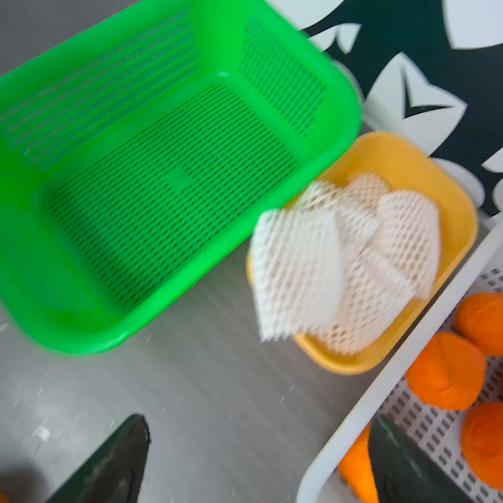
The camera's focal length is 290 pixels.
**how far r the fingers from the yellow tub seen at (460, 211)
(Unit: m)**
0.330 metres

**Is the fingertip distance to the white basket seen at (348, 431) shorter than 0.32 metres?**
yes

